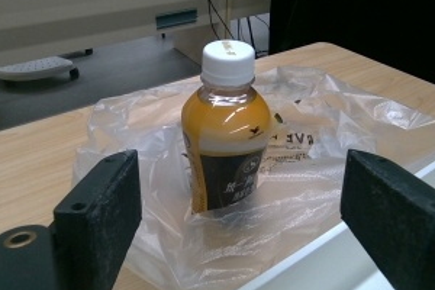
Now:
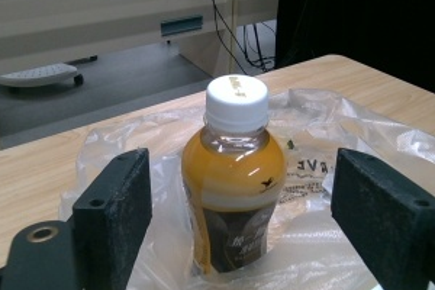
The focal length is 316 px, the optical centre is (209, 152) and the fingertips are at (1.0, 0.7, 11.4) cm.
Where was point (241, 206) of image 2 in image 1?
[233, 151]
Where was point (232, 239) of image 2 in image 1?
[226, 185]
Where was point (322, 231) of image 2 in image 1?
[302, 172]
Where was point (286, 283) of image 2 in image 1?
[271, 214]
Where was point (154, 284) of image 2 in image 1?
[159, 223]
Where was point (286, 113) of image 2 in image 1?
[275, 88]
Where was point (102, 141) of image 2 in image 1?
[108, 111]
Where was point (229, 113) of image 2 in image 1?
[222, 69]
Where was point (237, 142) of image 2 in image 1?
[229, 99]
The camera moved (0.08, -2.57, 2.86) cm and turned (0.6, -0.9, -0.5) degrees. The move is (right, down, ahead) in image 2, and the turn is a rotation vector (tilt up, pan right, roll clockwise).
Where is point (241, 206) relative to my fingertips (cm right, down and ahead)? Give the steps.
Same point in image 1: (233, 151)
Lens distortion: small
With the camera's turn undone = (233, 151) rotated by (-0.6, 0.9, 0.5) degrees = (238, 155)
Disparity in y = 155 - 206 = -51 px
Pixels from centre = 155 - 152 = 3 px
Depth = (focal length * move down - pixels from centre * move ahead) / disparity = (316 * (-2.57) - 3 * 2.86) / (-51) = (-812.12 - 8.58) / (-51) = -820.7 / (-51) = 16.1 cm
Right of the camera = (x - centre x) * depth / focal length = (241 - 209) * 16.1 / 316 = 1.6 cm
Down from the camera = (y - centre y) * depth / focal length = (206 - 152) * 16.1 / 316 = 2.8 cm
Offset = (right, down, depth) - fingertips = (1.6, 2.8, 16.1) - (1.0, 0.7, 11.4) = (0.6, 2.1, 4.7) cm
Would the fingertips close on that exact spot? no
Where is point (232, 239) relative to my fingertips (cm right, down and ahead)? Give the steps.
Same point in image 1: (226, 185)
Lens distortion: small
With the camera's turn undone = (226, 185) rotated by (-0.6, 0.9, 0.5) degrees = (231, 189)
Disparity in y = 189 - 239 = -50 px
Pixels from centre = 189 - 152 = 37 px
Depth = (focal length * move down - pixels from centre * move ahead) / disparity = (316 * (-2.57) - 37 * 2.86) / (-50) = (-812.12 - 105.82) / (-50) = -917.94 / (-50) = 18.4 cm
Right of the camera = (x - centre x) * depth / focal length = (232 - 209) * 18.4 / 316 = 1.3 cm
Down from the camera = (y - centre y) * depth / focal length = (239 - 152) * 18.4 / 316 = 5.1 cm
Offset = (right, down, depth) - fingertips = (1.3, 5.1, 18.4) - (1.0, 0.7, 11.4) = (0.3, 4.4, 7.0) cm
Would the fingertips close on that exact spot? no
